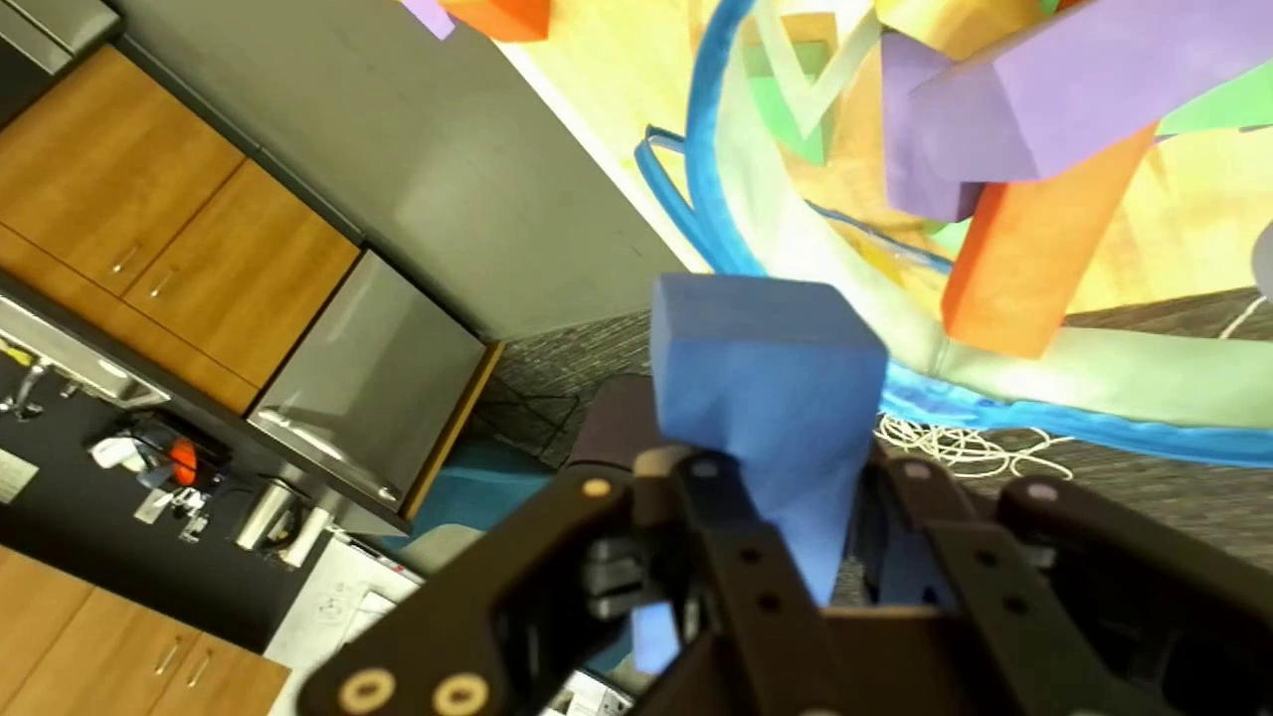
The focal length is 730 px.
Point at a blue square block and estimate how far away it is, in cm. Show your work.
Position in the image: (769, 368)
Edge pixels: (656, 412), (867, 453)
Span in the image = √((867 − 656)² + (453 − 412)²) = 215 px
Actual span ≈ 4.0 cm
Distance from the camera = focal length × actual span / span in the image = 730 × 4.0 / 215 = 13.6 cm
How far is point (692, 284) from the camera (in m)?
0.156
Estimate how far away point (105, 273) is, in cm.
201.5
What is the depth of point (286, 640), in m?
2.744
